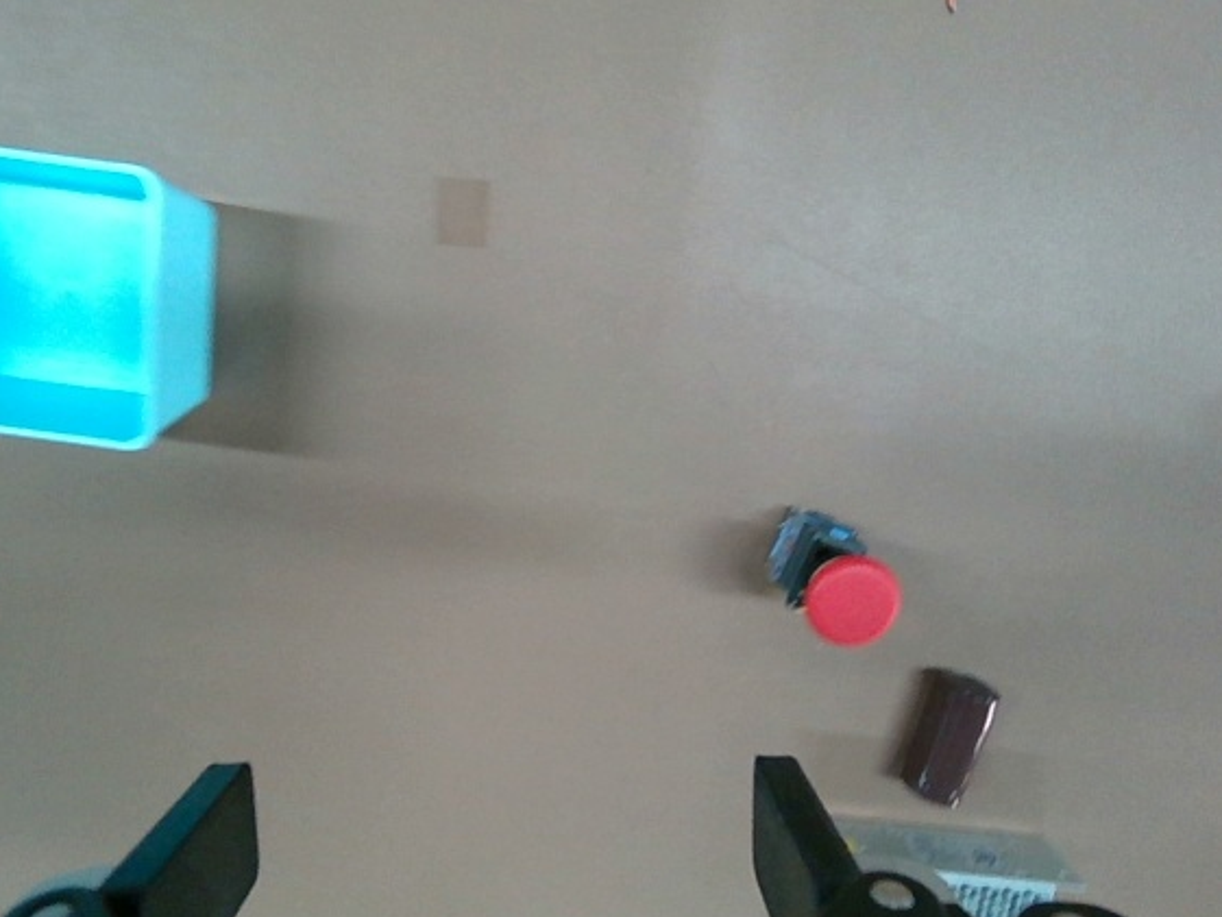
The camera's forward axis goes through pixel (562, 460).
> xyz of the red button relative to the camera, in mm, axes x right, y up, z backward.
(117, -57, -340)
